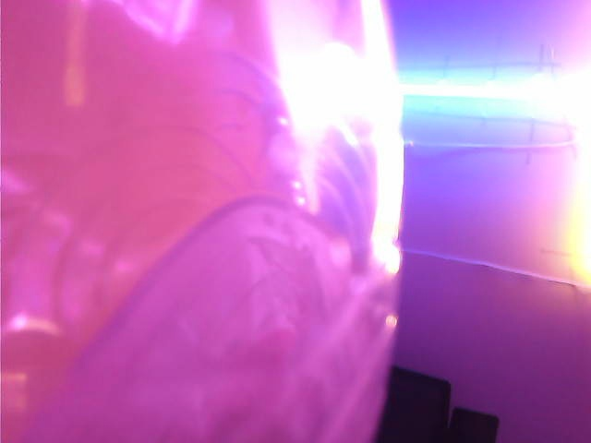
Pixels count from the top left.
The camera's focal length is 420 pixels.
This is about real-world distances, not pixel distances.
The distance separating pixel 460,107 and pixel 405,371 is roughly 97.3 cm.
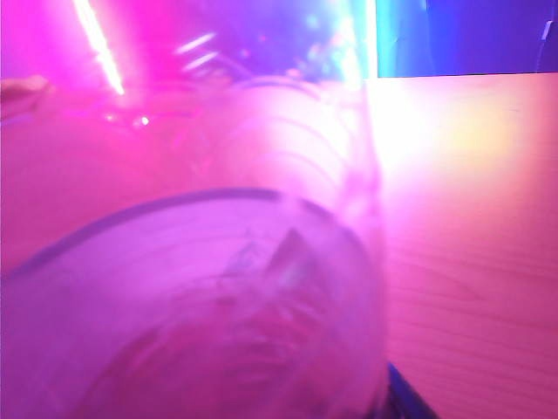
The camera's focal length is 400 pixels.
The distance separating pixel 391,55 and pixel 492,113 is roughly 135.8 cm.
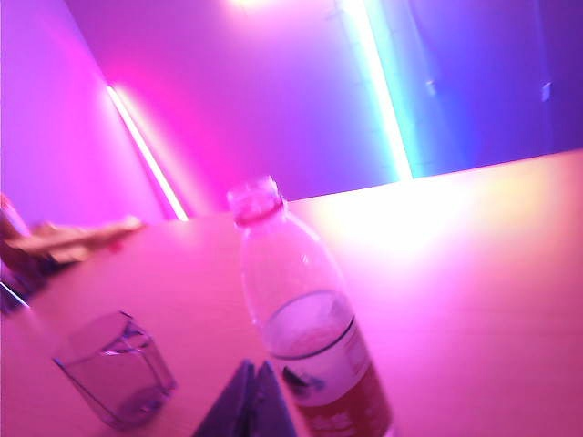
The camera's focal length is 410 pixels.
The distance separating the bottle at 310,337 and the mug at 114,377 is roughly 25.5 cm.
